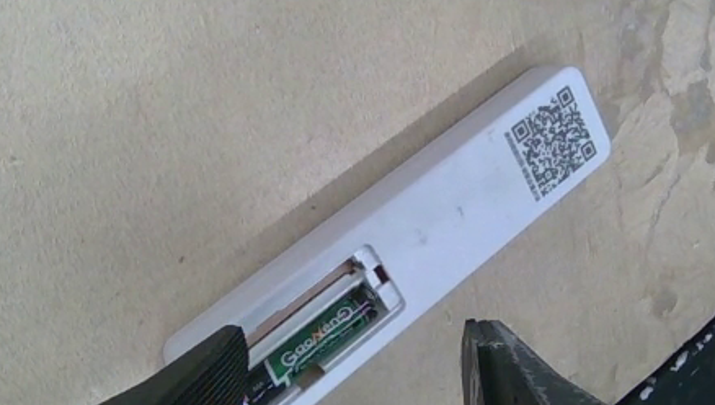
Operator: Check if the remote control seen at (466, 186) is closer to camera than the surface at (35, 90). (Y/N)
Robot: N
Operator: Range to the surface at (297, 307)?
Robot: 190 mm
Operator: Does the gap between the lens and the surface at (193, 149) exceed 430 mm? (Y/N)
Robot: N
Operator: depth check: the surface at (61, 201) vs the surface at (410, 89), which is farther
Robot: the surface at (410, 89)
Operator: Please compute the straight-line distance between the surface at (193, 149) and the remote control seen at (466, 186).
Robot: 77 mm
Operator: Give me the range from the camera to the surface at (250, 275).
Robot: 203 mm
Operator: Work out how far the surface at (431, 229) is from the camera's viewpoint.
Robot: 201 mm
